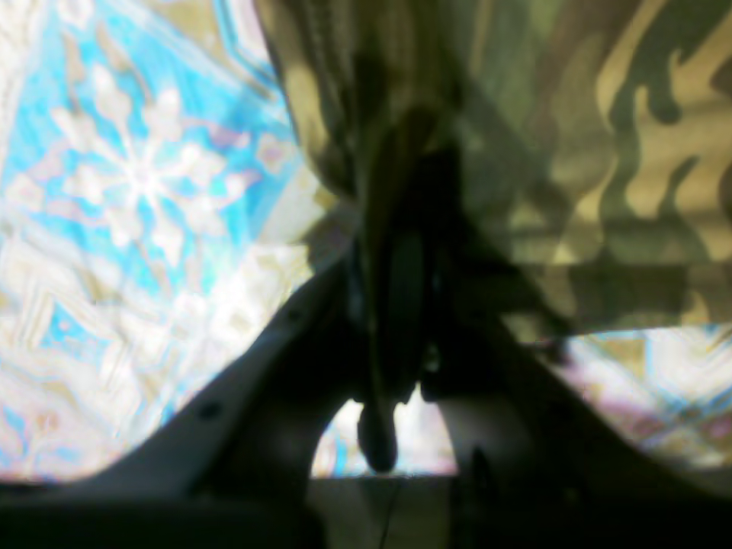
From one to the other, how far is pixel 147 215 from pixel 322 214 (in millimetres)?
62

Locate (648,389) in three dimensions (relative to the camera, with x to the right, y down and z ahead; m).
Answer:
(0.101, 0.041, 0.140)

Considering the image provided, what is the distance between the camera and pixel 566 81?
0.103 m

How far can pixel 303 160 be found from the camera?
12.7 centimetres

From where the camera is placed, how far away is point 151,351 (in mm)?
177

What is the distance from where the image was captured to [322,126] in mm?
114

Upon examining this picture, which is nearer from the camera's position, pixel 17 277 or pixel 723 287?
pixel 723 287

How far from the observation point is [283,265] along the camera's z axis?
0.481 ft

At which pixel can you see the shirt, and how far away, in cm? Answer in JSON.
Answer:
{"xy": [663, 153], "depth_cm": 11.1}

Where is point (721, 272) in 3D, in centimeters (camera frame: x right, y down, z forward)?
(10.9, -0.1, 11.8)

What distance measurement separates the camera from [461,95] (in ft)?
0.351

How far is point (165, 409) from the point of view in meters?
0.192

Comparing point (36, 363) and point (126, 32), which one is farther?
point (36, 363)

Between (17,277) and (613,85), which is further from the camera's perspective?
(17,277)

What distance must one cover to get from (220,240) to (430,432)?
0.361ft

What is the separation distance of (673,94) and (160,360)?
0.202 metres

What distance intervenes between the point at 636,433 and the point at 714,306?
0.188 ft

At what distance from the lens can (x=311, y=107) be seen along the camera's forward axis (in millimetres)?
112
